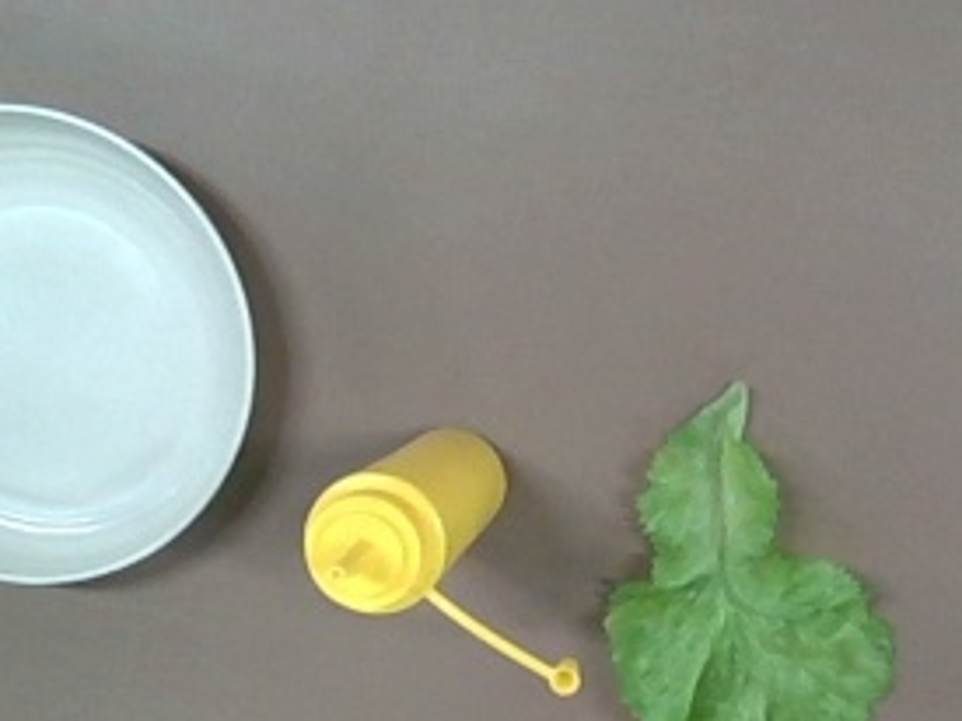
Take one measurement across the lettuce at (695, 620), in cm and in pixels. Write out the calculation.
Physical size ≈ 9.1 cm
Edge pixels: (613, 670), (798, 558)
Size in pixels = √((798 − 613)² + (670 − 558)²) = 216 px
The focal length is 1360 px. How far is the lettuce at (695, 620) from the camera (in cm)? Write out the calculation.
Depth = focal length × physical size / size in pixels = 1360 × 9.1 / 216 = 57.3 cm
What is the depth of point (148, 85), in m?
0.561
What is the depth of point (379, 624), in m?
0.598
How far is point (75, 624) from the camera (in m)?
0.602
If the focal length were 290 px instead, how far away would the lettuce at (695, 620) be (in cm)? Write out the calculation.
Depth = focal length × physical size / size in pixels = 290 × 9.1 / 216 = 12.2 cm
